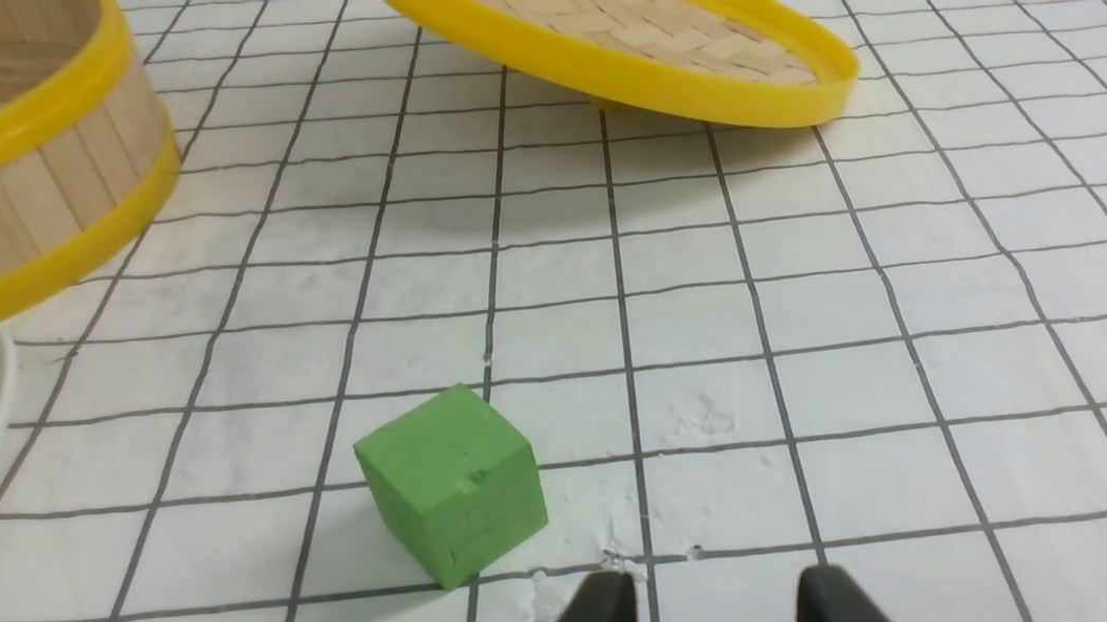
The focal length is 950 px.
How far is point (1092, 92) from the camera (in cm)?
44.9
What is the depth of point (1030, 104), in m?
0.443
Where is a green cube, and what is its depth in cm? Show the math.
Location: (449, 482)
Edge pixels: (407, 412), (506, 553)
Size in the image = √((506 − 407)² + (553 − 412)²) = 172 px
Physical size ≈ 4.7 cm
Depth = focal length × physical size / size in the image = 950 × 4.7 / 172 = 26.0 cm
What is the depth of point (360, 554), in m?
0.265
